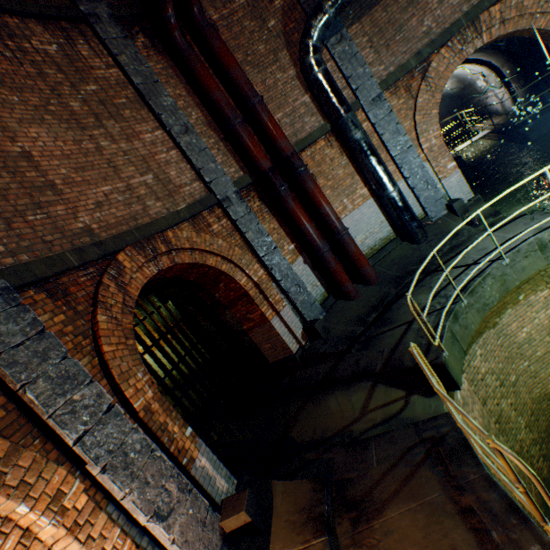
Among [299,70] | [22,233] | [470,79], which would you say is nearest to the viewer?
[22,233]

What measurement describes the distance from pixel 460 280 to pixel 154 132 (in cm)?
787

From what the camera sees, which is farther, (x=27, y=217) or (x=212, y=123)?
(x=212, y=123)

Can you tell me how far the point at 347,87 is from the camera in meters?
8.62

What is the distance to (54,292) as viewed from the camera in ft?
12.6

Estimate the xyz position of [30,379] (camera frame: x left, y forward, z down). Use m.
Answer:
(2.47, 2.87, 1.05)

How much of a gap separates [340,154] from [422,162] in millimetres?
2539

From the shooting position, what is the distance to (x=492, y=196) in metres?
9.38

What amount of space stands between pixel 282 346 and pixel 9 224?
5.91 meters

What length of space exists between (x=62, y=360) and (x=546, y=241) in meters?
8.83

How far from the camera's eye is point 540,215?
267 inches

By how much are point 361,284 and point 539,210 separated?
460cm

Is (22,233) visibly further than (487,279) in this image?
No

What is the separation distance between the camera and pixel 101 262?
472 cm

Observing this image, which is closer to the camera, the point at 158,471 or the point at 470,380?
the point at 158,471

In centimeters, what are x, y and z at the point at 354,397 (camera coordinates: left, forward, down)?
(-157, 564, 240)

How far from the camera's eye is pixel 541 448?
270 inches

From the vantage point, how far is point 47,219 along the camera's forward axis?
14.2 feet

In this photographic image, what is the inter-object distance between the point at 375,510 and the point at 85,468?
131 inches

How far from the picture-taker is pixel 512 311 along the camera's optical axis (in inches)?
262

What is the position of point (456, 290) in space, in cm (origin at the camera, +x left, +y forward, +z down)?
(-365, 578, 31)

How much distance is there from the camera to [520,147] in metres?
11.9

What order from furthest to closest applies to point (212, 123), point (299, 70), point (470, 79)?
point (470, 79) > point (299, 70) > point (212, 123)
